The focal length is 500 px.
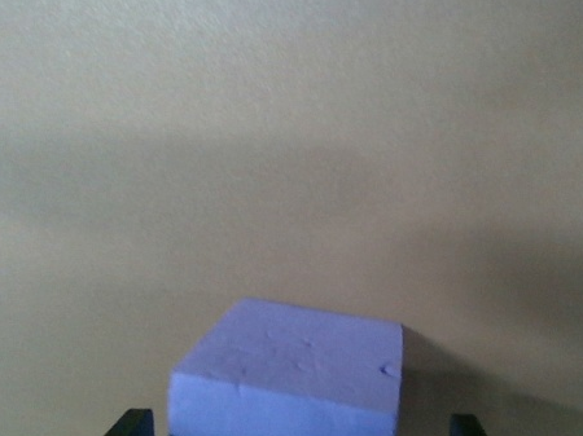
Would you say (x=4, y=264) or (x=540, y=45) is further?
(x=4, y=264)

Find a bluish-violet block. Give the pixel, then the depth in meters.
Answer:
[284,431], 0.123 meters

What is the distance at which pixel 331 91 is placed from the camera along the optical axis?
0.533 feet

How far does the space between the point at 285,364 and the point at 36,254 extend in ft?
0.390

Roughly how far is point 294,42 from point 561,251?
0.354 ft

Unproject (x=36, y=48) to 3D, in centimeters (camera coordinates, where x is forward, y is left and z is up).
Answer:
(18.6, 8.8, 5.9)

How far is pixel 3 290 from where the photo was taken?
209mm

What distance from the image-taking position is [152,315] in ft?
0.637

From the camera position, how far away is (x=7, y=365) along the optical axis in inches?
8.50

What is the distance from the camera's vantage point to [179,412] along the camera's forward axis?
130 mm

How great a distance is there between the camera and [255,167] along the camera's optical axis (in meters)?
0.173

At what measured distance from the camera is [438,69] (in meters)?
0.153

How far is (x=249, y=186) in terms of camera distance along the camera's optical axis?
17.5 cm

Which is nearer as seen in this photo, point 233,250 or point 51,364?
point 233,250

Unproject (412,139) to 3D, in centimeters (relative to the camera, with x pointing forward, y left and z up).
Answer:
(15.9, -3.9, 2.5)

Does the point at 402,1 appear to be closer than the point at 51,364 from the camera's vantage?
Yes

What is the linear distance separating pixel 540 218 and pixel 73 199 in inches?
6.47

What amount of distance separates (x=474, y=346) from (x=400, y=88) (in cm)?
8.9
